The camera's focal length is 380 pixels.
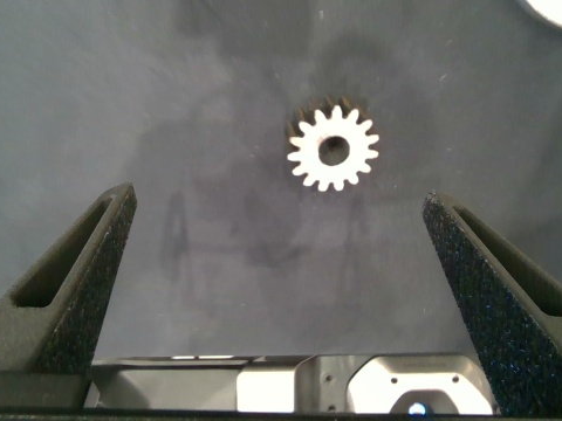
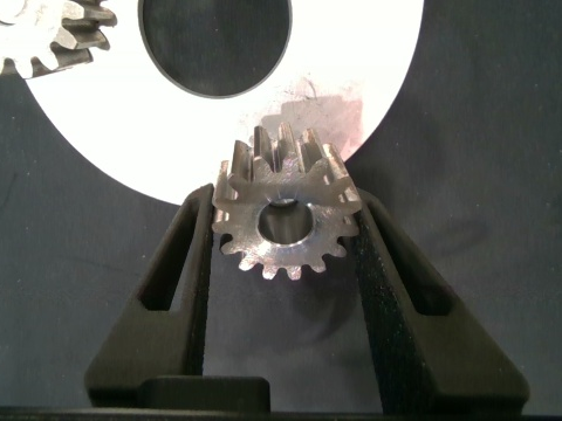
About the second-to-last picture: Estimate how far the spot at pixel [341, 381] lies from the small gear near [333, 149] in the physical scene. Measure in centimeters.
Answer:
29.2 cm
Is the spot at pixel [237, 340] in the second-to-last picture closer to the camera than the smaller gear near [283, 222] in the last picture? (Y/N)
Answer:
N
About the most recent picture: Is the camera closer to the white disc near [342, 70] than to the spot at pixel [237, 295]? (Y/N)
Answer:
Y
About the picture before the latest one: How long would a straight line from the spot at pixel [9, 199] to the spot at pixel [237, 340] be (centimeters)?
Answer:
17.6 cm
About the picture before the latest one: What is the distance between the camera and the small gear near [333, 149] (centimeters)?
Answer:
18.8 cm
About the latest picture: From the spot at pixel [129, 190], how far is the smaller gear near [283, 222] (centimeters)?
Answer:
7.5 cm
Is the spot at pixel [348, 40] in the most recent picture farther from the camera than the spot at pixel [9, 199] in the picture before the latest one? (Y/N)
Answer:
N
